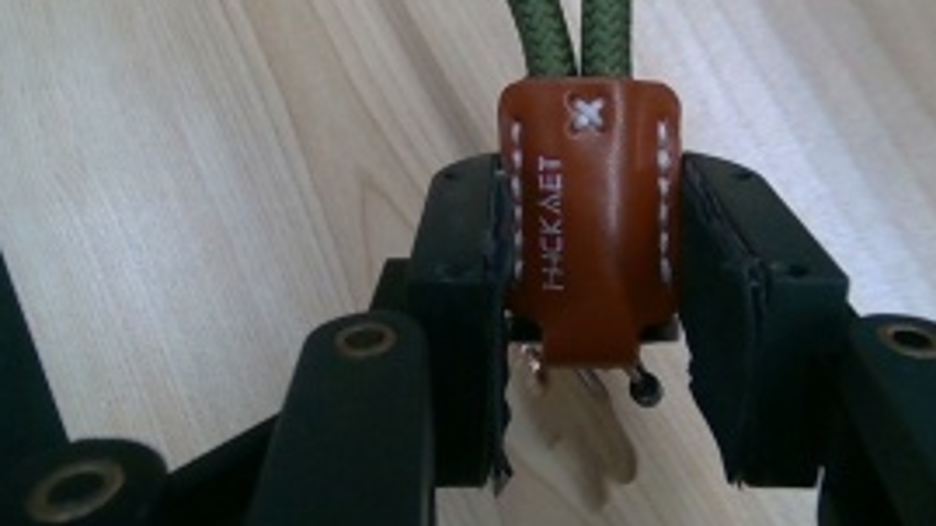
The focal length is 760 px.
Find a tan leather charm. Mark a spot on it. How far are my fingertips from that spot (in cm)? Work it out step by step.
Where the fingertips would meet: at (586, 231), depth ≈ 11.2 cm
Tan leather charm: at (586, 130), depth ≈ 8.4 cm
Ahead = object depth - fingertip depth = 8.4 - 11.2 = -2.8 cm
Right of the fingertips ≈ -0.2 cm
Down from the fingertips ≈ -1.3 cm
Straight-line distance = √(ahead² + right² + down²) = √((-2.8)² + (-0.2)² + (-1.3)²) = 3.1 cm
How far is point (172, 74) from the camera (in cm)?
20.8
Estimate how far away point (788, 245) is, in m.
0.076
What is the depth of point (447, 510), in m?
0.181
